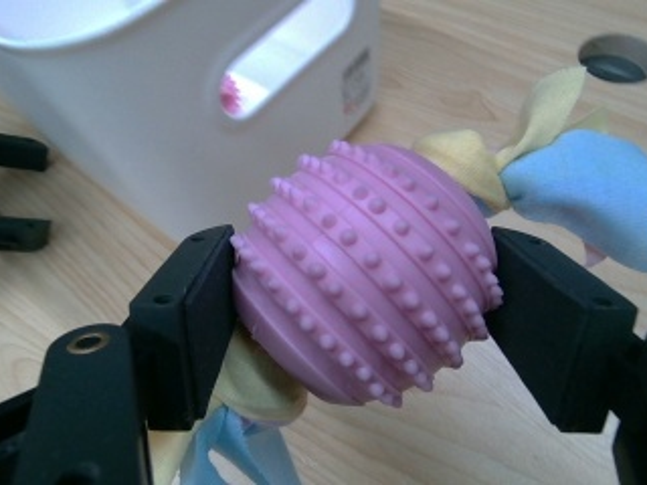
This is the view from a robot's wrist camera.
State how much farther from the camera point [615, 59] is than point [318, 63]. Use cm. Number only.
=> 9.9
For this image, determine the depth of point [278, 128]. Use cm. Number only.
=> 21.5
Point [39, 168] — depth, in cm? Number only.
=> 30.3
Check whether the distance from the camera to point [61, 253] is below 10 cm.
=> no
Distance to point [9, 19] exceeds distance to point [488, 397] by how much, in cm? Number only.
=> 10.4
